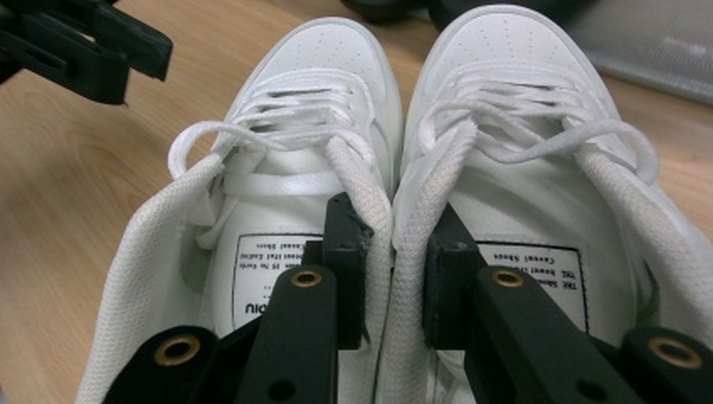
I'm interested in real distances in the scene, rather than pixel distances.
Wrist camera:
**Question:** From point x=145, y=276, how far is point x=194, y=332?
**Answer:** 4.2 cm

**Question:** Where along the depth axis is point x=145, y=276, counting from the camera?
**Answer:** 9.3 cm

**Question:** please estimate depth for point x=214, y=74
**Answer:** 32.4 cm

**Question:** What's the depth to point x=586, y=270?
**Answer:** 11.0 cm

**Question:** How far from point x=340, y=34 is point x=586, y=270?
**Answer:** 16.2 cm

